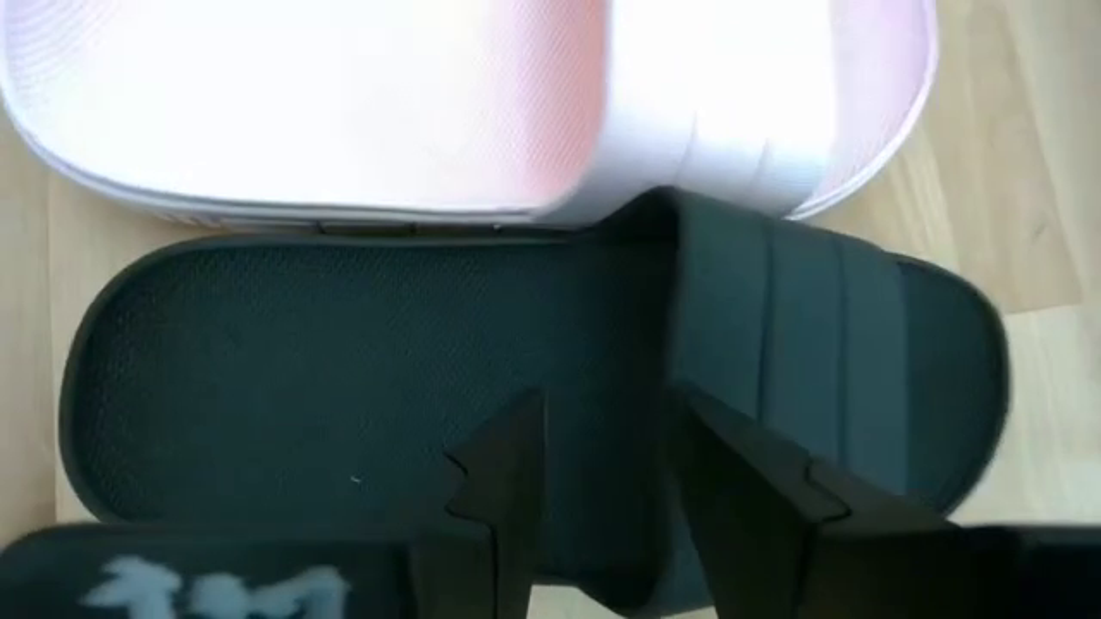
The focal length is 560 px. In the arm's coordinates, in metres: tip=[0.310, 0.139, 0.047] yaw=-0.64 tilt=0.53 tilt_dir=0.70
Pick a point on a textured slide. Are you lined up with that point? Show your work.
Textured slide: pixel (293, 361)
Spot straight below the gripper: (578, 407)
Error right in the picture: about -0.069 m
Error up in the picture: about 0.010 m
Picture right, in the arm's axes = (cos(yaw), sin(yaw)) = (cos(-0.64), sin(-0.64)) = (0.802, -0.597)
Picture up, in the arm's axes = (-sin(yaw), cos(yaw)) = (0.597, 0.802)
Move = error right * picture right + error up * picture up = -0.069 * (0.802, -0.597) + 0.010 * (0.597, 0.802) = (-0.049, 0.049) m
Goal = tip + move = (0.310, 0.139) + (-0.049, 0.049) = (0.261, 0.188) m
Length of the move = sqrt((-0.049)^2 + 0.049^2) = 0.069 m
Lined up (within 0.02 m)? 0.069 >= 0.02, so no
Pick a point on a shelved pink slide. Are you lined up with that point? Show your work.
Shelved pink slide: pixel (331, 112)
Spot straight below the gripper: (578, 407)
Error right in the picture: about -0.064 m
Error up in the picture: about 0.074 m
Picture right, in the arm's axes = (cos(yaw), sin(yaw)) = (cos(-0.64), sin(-0.64)) = (0.802, -0.597)
Picture up, in the arm's axes = (-sin(yaw), cos(yaw)) = (0.597, 0.802)
Move = error right * picture right + error up * picture up = -0.064 * (0.802, -0.597) + 0.074 * (0.597, 0.802) = (-0.007, 0.098) m
Goal = tip + move = (0.310, 0.139) + (-0.007, 0.098) = (0.303, 0.237) m
Length of the move = sqrt((-0.007)^2 + 0.098^2) = 0.098 m
Lined up (within 0.02 m)? 0.098 >= 0.02, so no
